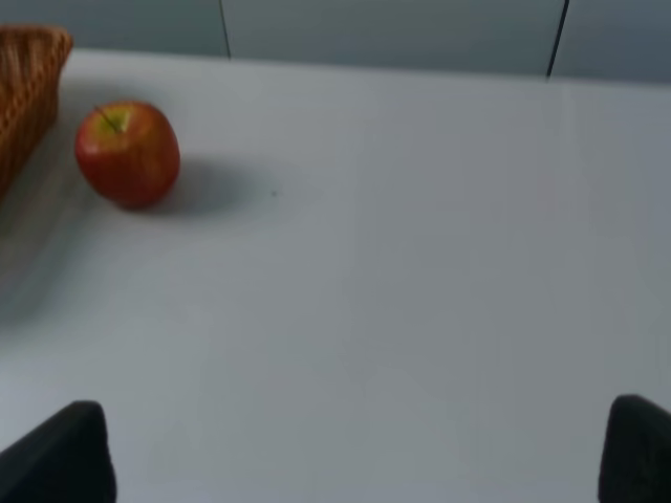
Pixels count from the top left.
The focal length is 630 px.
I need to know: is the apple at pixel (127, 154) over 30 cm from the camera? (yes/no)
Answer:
yes
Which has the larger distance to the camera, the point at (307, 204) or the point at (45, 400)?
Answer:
the point at (307, 204)
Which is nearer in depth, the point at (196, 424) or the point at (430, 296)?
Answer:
the point at (196, 424)
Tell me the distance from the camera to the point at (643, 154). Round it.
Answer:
about 57 cm
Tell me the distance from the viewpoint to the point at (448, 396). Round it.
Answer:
about 41 cm
